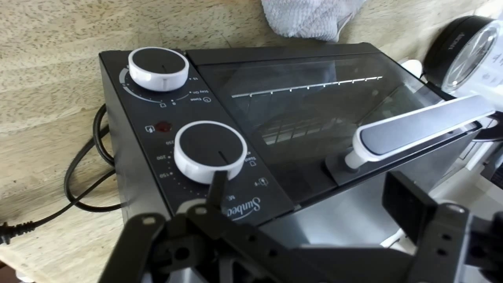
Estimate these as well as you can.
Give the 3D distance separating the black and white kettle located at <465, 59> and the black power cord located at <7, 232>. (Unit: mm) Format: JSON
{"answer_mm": 746}
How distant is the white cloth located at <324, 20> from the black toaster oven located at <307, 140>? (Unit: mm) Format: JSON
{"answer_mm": 191}
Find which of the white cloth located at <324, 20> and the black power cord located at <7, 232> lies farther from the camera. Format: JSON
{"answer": "white cloth"}
